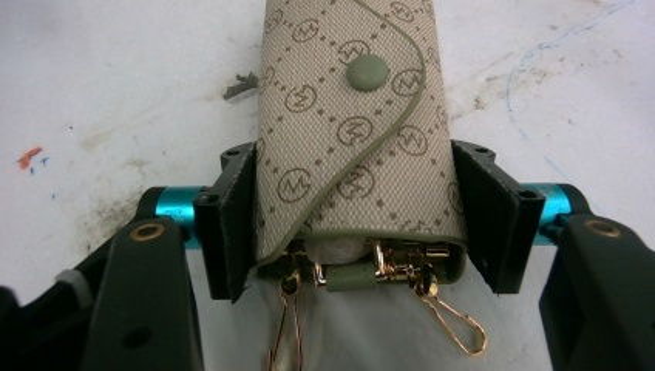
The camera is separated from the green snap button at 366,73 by 8 cm.
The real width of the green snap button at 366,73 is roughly 1 cm.
